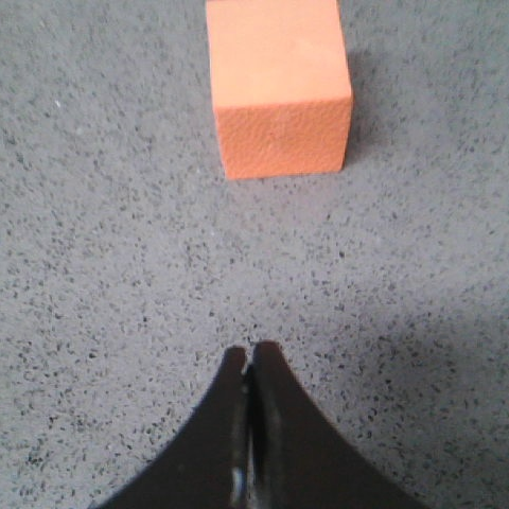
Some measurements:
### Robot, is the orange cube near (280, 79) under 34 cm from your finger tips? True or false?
true

